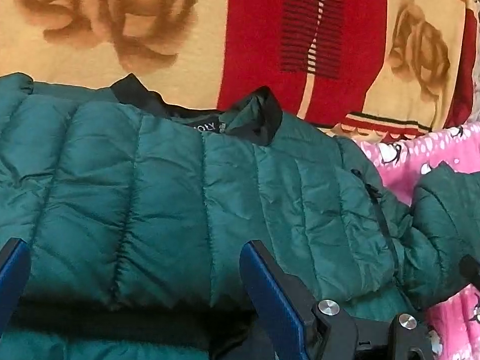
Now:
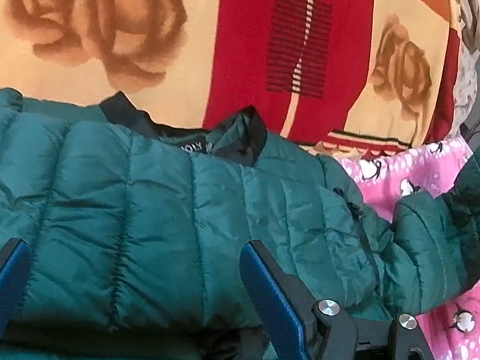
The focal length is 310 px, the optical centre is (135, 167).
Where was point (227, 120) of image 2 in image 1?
[242, 101]
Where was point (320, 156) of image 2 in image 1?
[338, 138]
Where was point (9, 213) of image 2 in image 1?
[15, 191]
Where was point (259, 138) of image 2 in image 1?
[273, 117]
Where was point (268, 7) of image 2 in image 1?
out of view
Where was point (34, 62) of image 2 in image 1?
[45, 47]
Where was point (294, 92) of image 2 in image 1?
[310, 72]
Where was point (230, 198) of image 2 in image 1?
[243, 176]
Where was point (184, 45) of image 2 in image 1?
[194, 26]
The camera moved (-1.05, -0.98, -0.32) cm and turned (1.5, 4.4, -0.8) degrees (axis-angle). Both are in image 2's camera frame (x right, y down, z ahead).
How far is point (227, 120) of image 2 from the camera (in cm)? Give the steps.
Match in image 1: (242, 101)
Lens distortion: too large to triangulate
Depth by eye ≈ 34.8 cm
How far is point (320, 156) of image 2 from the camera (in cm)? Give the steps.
Match in image 1: (338, 138)
Lens distortion: too large to triangulate
Depth by eye ≈ 32.9 cm
